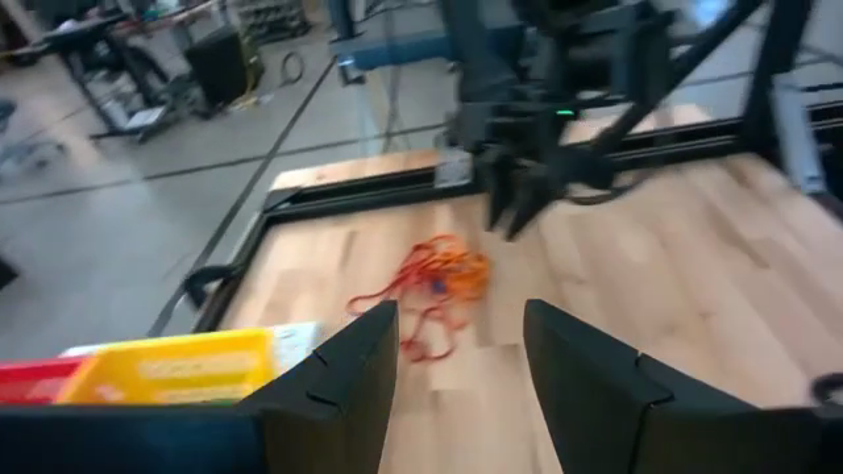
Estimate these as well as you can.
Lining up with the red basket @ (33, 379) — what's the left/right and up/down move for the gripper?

left by 9.6 inches / down by 4.2 inches

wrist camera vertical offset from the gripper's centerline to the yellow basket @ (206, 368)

down by 3.8 inches

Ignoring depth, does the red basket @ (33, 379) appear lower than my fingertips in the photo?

yes

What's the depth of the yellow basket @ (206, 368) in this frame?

9.5 inches

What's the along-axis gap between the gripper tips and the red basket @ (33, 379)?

4.3 inches

